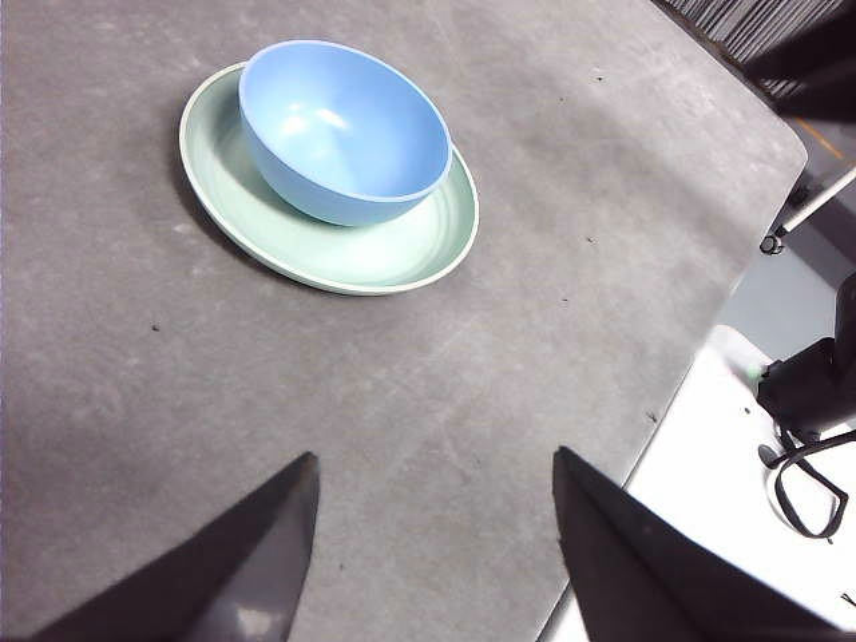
Operator here: in the gripper camera, should I jog up or down to aim at the bowl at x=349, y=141? up
The bowl — how far ahead of the fingertips along the approach axis, in inches? 14.0
Should the jaws be shifted right to match up with the bowl? (Y/N) N.
